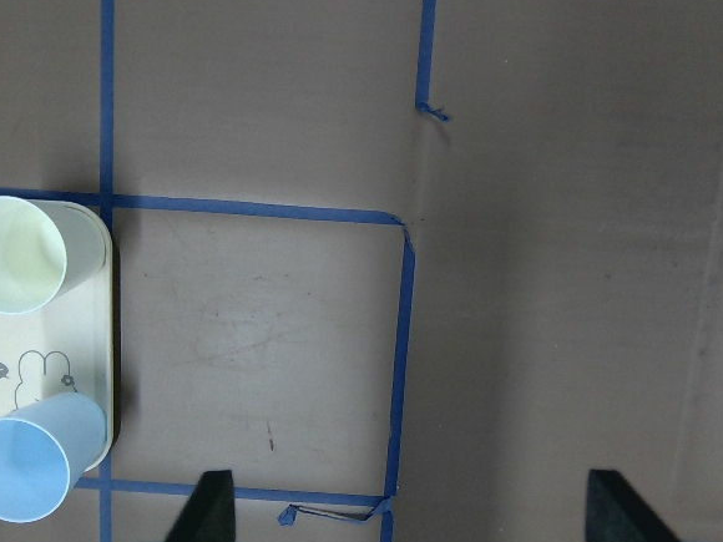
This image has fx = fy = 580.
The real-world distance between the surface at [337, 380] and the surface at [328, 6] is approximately 291 mm.
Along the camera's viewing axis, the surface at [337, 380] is 474 mm out.
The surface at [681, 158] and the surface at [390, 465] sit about 338 mm from each other.
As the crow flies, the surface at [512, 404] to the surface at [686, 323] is 154 mm.
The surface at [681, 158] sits 445 mm from the camera.
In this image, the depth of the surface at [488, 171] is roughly 448 mm.
